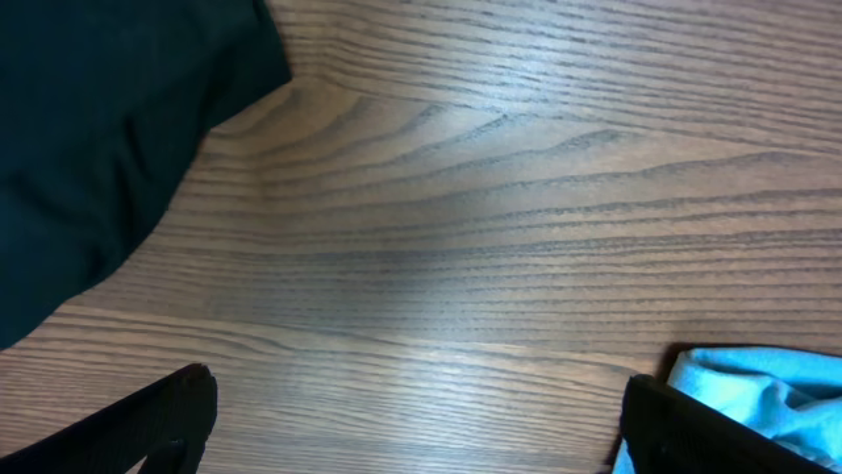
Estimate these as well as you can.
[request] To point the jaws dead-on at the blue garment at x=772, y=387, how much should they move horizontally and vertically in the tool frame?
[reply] Right: 18.3 cm / down: 9.4 cm
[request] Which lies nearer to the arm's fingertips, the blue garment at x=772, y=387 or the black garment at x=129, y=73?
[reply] The black garment
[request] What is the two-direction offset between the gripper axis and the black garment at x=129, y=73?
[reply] Left: 11.3 cm / up: 5.7 cm
